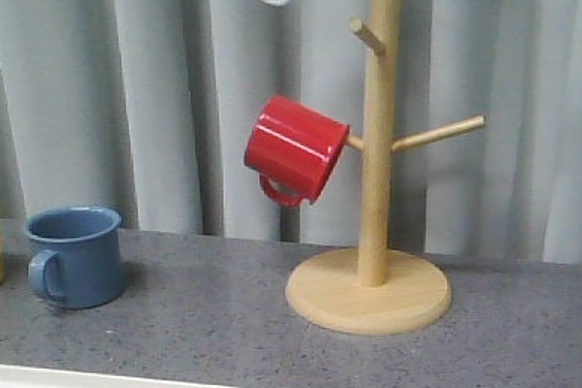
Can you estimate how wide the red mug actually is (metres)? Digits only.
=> 0.070
